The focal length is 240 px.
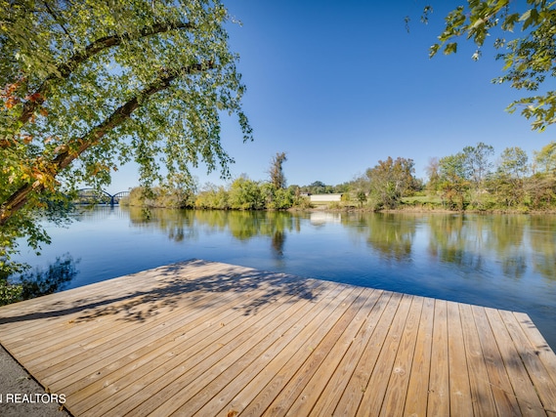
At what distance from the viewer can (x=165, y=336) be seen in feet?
9.68

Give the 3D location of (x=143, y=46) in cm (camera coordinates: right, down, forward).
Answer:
(-196, -239, 361)

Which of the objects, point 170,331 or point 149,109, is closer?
point 170,331

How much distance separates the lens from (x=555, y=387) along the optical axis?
6.27 feet

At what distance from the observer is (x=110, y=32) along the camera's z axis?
3.81 m

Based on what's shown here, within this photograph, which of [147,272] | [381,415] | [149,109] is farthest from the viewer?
[147,272]

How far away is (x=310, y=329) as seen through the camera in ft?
10.00

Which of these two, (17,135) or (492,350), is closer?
(492,350)

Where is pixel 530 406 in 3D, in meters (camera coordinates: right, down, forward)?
(1.97, 1.54, 1.75)

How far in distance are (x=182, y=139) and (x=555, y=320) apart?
8998 millimetres

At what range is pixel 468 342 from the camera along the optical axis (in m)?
2.62

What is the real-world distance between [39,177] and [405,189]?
55199 mm

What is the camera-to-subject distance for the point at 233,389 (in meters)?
2.07

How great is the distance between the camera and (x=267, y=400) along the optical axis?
6.34ft

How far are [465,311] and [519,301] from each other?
4.67 meters

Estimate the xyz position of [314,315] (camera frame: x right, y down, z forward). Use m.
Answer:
(0.54, 1.55, 3.42)

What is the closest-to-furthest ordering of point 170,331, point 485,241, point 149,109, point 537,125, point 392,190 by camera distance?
point 537,125
point 170,331
point 149,109
point 485,241
point 392,190

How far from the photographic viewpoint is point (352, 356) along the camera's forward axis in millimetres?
2446

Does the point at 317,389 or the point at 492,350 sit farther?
the point at 492,350

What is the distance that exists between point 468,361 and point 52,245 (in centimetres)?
1913

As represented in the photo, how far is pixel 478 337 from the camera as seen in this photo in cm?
272

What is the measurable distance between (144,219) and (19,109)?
28892 mm

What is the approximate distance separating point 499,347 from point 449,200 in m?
42.8
